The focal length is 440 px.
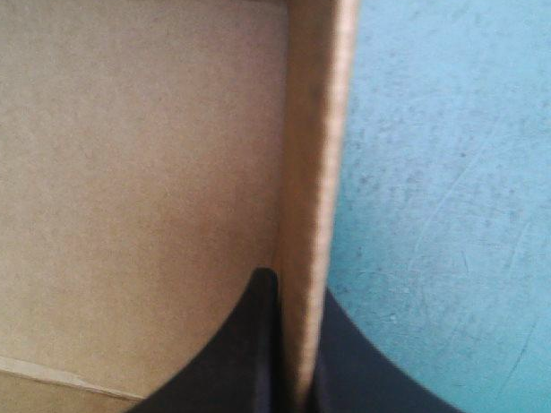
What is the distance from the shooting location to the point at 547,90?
0.223 m

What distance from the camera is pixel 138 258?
184 millimetres

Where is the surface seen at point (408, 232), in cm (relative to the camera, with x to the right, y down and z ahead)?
(7.0, 1.4, 23.4)

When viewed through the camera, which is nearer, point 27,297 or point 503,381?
point 27,297

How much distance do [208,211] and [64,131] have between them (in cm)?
6.4

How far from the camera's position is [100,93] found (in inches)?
6.58

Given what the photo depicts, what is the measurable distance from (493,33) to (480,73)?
0.021m

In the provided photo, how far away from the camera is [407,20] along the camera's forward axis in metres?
0.227

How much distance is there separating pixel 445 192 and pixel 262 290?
158 millimetres

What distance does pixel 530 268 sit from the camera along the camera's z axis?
23.0 cm

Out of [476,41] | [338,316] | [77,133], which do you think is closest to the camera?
[338,316]

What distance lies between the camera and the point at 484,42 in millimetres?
224

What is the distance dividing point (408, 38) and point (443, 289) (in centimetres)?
13.2

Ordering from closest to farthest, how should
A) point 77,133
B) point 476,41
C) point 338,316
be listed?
1. point 338,316
2. point 77,133
3. point 476,41

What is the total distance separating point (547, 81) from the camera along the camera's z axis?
22.3 centimetres

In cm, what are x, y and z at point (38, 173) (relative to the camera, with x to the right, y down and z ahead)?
(-9.5, -1.3, 17.8)

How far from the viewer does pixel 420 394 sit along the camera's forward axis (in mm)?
67

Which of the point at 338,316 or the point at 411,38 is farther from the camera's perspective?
the point at 411,38

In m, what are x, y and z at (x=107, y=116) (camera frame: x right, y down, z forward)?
(-0.064, -0.034, 0.169)

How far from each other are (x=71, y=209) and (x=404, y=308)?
6.64 inches

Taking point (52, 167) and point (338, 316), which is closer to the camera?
point (338, 316)

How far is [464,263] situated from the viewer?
23.2cm

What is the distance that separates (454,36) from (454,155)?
61mm
